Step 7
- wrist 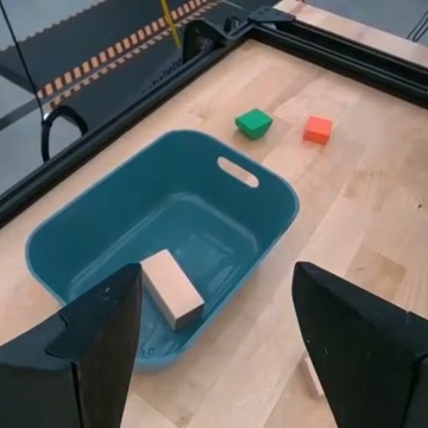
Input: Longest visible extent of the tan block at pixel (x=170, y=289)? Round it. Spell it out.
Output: Seven centimetres.
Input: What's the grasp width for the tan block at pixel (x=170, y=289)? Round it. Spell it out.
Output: Three centimetres.
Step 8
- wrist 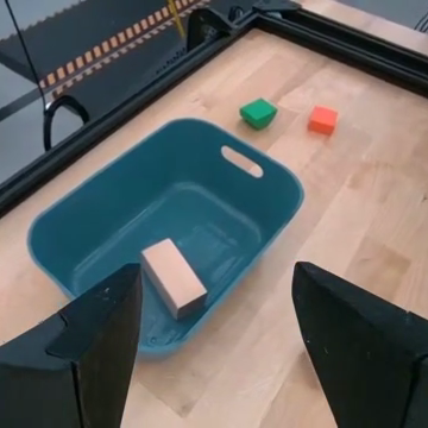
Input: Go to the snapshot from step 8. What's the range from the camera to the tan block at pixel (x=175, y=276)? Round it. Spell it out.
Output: Thirty-three centimetres.
